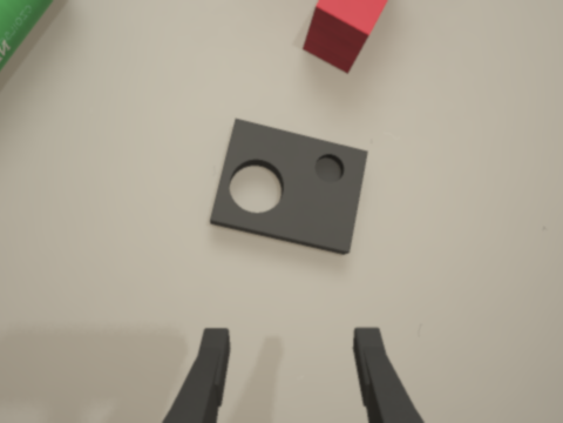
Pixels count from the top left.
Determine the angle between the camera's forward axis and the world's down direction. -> 13°
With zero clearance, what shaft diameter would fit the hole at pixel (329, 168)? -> 1.7 cm
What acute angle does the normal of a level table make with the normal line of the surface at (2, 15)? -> 73°
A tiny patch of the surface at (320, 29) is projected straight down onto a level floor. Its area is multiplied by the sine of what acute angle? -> 0°
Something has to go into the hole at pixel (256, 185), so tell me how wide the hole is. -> 3.1 cm
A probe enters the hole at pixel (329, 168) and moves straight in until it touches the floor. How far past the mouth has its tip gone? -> 0.8 cm
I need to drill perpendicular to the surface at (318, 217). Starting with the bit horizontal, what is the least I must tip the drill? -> 90°
